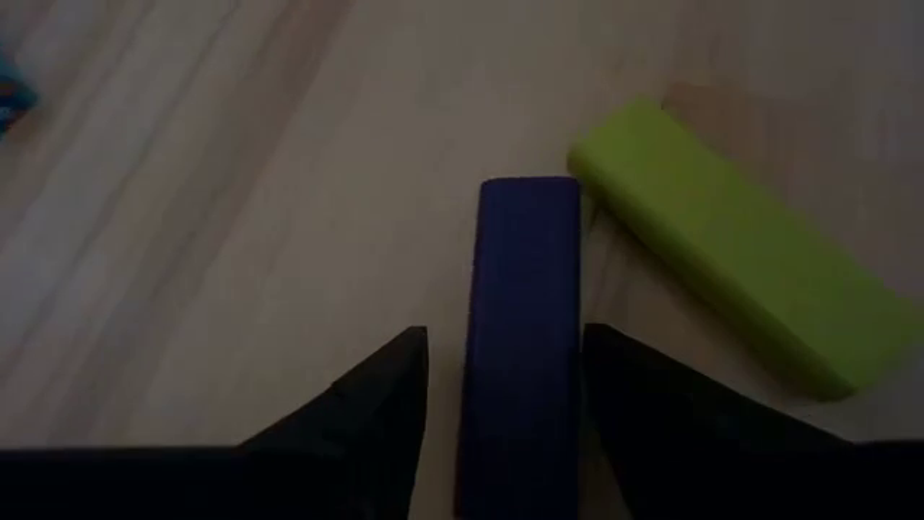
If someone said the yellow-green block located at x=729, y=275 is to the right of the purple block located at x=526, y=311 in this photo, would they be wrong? no
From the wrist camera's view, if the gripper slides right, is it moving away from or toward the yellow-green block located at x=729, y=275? toward
